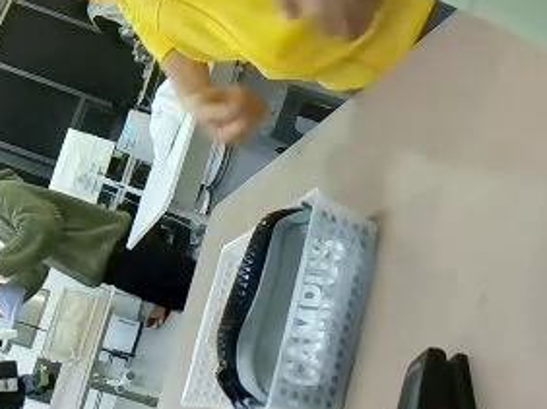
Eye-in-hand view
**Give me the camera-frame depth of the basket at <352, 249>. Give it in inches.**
25.6

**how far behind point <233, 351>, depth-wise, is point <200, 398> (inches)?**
8.4

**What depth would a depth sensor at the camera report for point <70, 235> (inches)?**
99.4

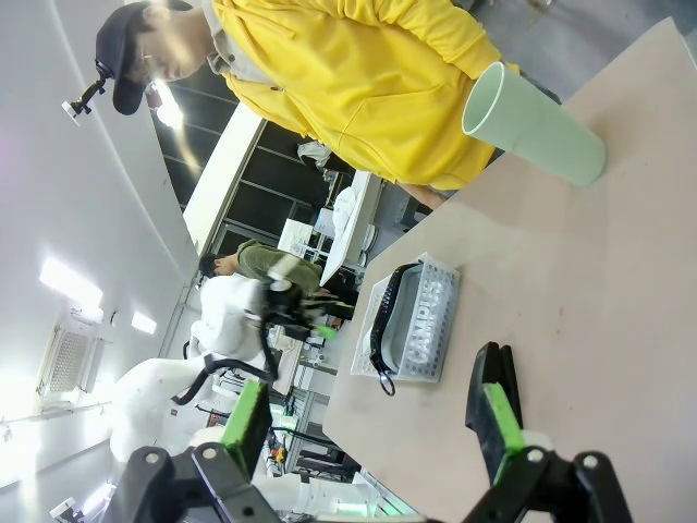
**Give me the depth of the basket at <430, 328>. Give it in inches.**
24.1

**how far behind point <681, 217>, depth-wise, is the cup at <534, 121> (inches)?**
3.6

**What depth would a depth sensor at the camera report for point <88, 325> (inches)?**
108.4

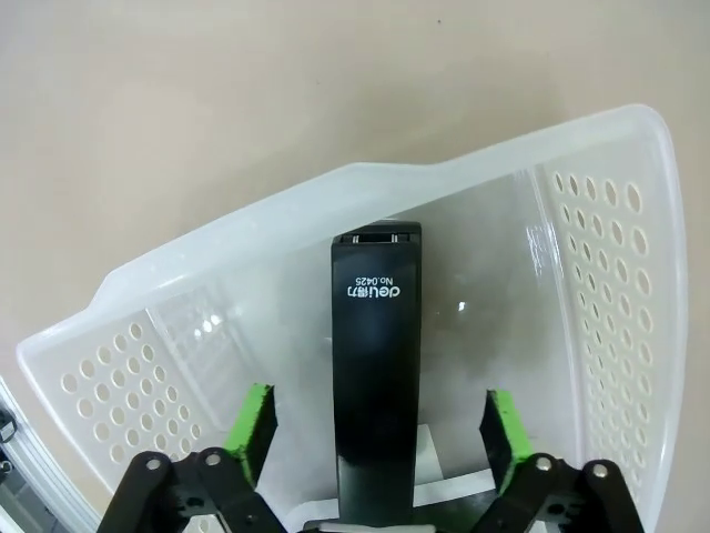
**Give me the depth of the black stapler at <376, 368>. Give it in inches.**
4.8

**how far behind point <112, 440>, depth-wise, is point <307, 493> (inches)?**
2.9

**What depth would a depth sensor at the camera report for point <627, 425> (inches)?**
4.8

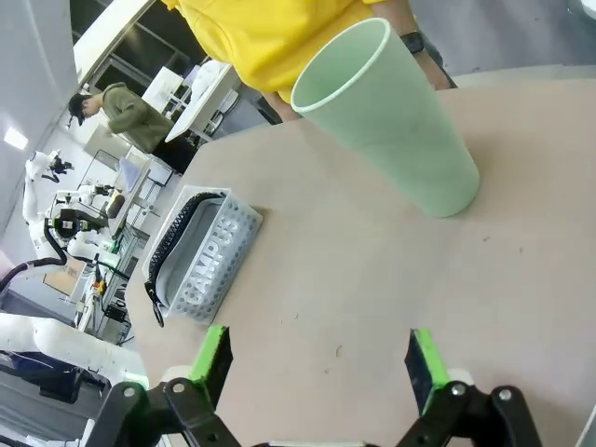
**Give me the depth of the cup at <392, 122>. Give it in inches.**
7.6

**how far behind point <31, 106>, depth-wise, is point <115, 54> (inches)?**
62.5

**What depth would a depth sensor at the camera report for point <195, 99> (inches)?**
76.1

